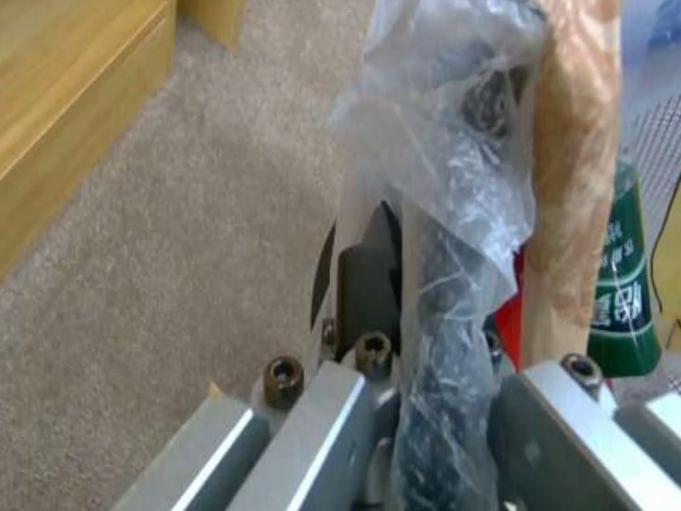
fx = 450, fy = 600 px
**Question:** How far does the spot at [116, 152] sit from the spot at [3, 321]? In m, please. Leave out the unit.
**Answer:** 0.175

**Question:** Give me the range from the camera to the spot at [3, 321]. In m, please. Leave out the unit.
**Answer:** 0.413

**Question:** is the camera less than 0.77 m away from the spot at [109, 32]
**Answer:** yes

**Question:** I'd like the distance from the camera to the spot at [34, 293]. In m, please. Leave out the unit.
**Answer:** 0.431

